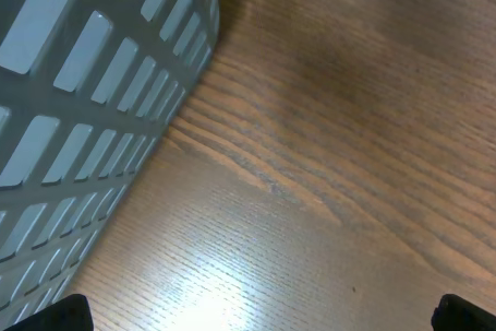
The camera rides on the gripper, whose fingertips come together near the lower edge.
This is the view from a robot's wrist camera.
Input: From the wrist camera, does the grey basket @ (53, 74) show up left or right of the gripper?
A. right
B. left
Output: B
Input: How far should the end effector advance along its axis to be level with the grey basket?
A. 171 millimeters
B. 80 millimeters
C. 38 millimeters
D. 18 millimeters
Output: C
